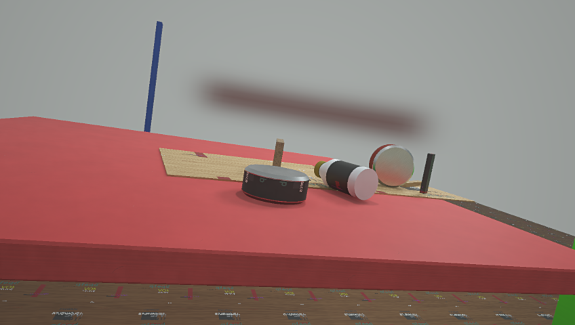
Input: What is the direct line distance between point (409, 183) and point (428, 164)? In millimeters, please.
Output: 81 millimeters
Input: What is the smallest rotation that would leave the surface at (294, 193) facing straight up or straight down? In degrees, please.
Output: 90°
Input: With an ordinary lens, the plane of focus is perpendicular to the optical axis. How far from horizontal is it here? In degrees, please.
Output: 83°
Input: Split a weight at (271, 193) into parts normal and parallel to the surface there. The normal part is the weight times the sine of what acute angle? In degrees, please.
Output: 0°
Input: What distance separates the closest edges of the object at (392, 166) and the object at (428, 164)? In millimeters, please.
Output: 18 millimeters
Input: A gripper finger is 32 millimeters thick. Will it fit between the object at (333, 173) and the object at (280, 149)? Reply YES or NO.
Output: YES
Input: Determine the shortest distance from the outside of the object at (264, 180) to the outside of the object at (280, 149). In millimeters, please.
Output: 116 millimeters
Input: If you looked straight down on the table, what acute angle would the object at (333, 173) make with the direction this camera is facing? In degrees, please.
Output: 33°
